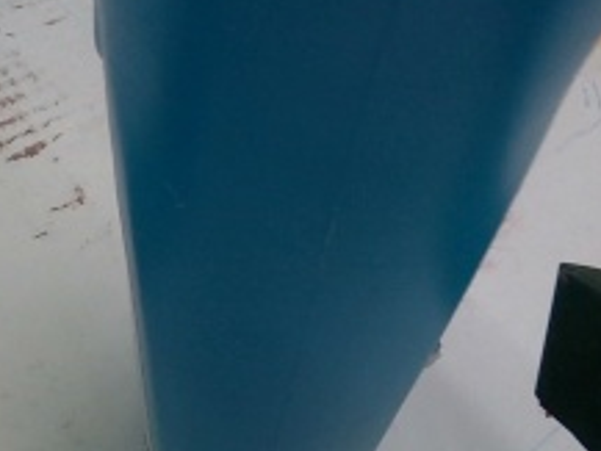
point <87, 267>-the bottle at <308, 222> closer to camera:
the bottle at <308, 222>
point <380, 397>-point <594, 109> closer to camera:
point <380, 397>
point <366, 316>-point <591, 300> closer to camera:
point <366, 316>
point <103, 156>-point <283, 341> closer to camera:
point <283, 341>
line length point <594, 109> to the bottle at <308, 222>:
10.9in
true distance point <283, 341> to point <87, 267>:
5.8in
